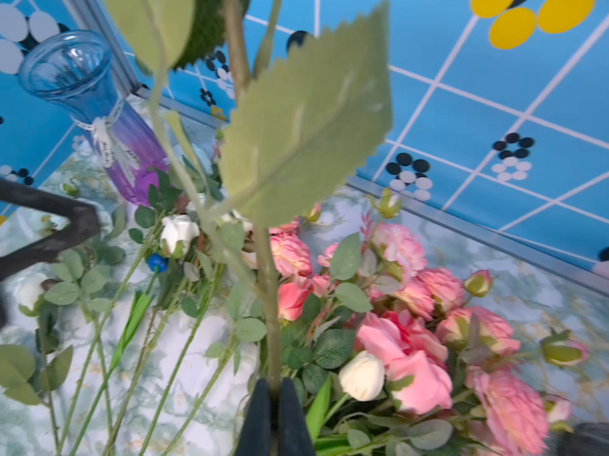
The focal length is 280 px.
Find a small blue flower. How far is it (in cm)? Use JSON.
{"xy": [159, 263], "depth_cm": 41.1}
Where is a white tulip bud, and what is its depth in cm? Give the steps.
Pixel: (363, 371)
Endpoints: (351, 395), (376, 357)
Size in pixels = sqrt((376 - 351)^2 + (395 - 357)^2) = 45 px
Real size: about 4.2 cm
Distance from the camera = focal length * real size / size in pixels = 280 * 4.2 / 45 = 26.1 cm
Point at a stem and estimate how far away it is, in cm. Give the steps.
Pixel: (338, 404)
Endpoints: (323, 420), (348, 394)
Size in pixels = sqrt((348 - 323)^2 + (420 - 394)^2) = 36 px
Real size: about 3.8 cm
Distance from the camera = focal length * real size / size in pixels = 280 * 3.8 / 36 = 29.6 cm
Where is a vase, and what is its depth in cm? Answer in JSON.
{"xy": [65, 74], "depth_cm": 32.5}
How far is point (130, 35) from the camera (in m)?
0.067
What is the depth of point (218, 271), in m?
0.385
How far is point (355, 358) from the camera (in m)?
0.278
